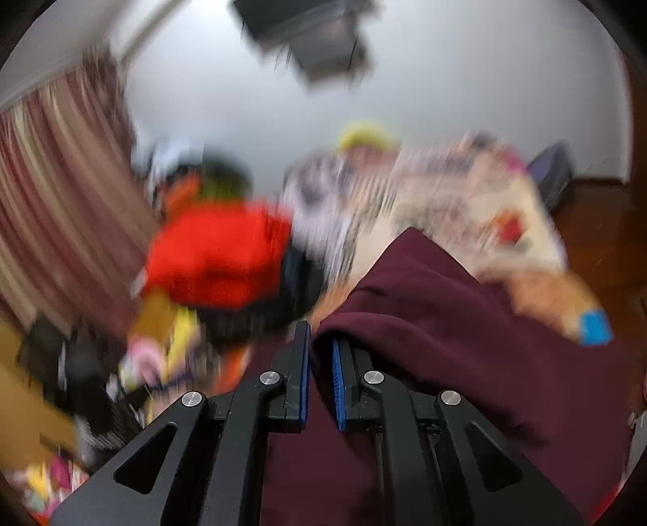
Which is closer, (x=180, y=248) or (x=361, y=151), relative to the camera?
(x=180, y=248)

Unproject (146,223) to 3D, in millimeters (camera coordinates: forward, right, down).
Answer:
(1417, -1166, -302)

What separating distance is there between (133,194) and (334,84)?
1.485m

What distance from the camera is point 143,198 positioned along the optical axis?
140.5cm

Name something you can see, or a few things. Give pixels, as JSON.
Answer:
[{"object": "maroon garment", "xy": [445, 308]}]

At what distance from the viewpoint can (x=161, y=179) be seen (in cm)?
138.0

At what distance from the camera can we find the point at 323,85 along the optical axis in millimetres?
1142

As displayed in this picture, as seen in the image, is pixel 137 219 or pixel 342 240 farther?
pixel 137 219

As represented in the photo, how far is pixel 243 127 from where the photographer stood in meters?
1.469

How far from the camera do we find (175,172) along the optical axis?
1365mm

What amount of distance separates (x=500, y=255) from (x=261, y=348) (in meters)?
0.412

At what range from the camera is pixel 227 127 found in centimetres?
148.9

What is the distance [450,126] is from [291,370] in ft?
4.977

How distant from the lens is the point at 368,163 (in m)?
0.687

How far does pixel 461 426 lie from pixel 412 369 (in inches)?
2.19

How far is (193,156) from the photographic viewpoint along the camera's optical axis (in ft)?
4.494

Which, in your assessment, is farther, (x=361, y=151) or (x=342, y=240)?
(x=361, y=151)

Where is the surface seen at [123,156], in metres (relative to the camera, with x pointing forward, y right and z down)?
(1.268, -1.392, -0.800)
